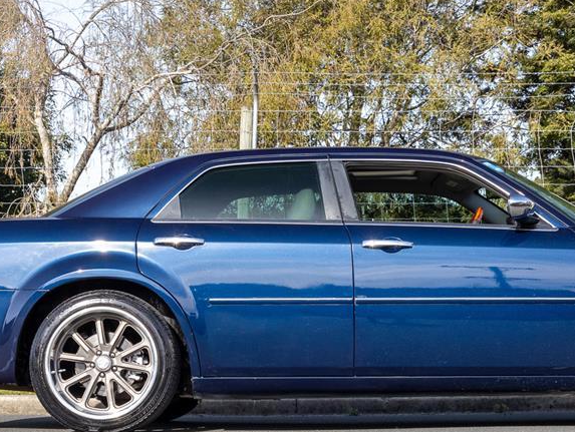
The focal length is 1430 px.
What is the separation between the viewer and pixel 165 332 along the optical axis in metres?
7.75

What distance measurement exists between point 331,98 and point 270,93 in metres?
1.62

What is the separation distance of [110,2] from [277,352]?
11188 millimetres

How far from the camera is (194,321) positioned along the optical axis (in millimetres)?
7707

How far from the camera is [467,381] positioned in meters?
7.66

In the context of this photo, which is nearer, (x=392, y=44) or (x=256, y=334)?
(x=256, y=334)

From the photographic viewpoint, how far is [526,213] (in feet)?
25.7

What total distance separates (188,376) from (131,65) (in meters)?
10.9

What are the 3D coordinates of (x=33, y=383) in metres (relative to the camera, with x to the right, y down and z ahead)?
(-1.39, 0.92, 7.83)

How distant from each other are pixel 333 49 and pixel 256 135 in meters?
18.0

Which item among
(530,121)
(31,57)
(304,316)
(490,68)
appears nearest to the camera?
(304,316)

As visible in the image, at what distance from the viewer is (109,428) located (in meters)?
7.78

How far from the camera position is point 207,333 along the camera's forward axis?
769 centimetres

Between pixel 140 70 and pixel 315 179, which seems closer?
pixel 315 179

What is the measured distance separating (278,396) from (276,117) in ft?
29.3

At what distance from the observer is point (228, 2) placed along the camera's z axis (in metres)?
35.0

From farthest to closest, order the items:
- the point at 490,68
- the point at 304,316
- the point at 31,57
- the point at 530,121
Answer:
the point at 490,68 > the point at 530,121 > the point at 31,57 > the point at 304,316

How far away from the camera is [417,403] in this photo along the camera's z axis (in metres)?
8.99

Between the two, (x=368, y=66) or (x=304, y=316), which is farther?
(x=368, y=66)

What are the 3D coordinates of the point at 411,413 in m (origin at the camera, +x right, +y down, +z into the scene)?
(0.79, 1.26, 9.04)

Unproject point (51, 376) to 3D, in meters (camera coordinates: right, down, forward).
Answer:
(-1.28, 0.87, 7.79)

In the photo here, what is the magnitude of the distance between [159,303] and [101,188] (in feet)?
2.62

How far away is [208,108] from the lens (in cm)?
1743
